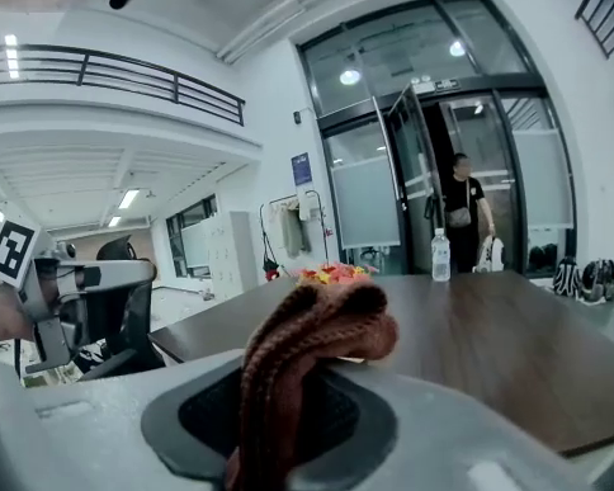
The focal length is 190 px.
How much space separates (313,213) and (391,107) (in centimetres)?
189.6

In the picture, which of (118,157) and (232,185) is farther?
(232,185)

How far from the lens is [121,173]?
2.064m

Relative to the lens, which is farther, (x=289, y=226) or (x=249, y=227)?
(x=249, y=227)

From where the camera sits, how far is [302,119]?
2692mm

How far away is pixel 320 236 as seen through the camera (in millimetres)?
2762

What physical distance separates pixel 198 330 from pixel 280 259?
2561 millimetres

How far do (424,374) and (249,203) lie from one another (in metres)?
3.458

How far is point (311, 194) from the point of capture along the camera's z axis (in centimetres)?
265.4

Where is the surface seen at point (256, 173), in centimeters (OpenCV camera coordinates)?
(-85.3, -128.5, 318.9)

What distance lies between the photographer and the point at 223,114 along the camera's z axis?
2.740 m

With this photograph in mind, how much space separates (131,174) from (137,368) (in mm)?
3654

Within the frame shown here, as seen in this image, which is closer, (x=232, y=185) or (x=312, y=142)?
(x=312, y=142)

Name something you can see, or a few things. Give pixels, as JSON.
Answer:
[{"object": "clear bottle", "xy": [440, 254]}, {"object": "cloth", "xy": [303, 348]}]

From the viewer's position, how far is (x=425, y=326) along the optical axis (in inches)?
17.19

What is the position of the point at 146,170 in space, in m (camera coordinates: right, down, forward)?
(-2.841, -1.419, 2.626)

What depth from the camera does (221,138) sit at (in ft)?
7.982

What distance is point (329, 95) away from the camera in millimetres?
2797
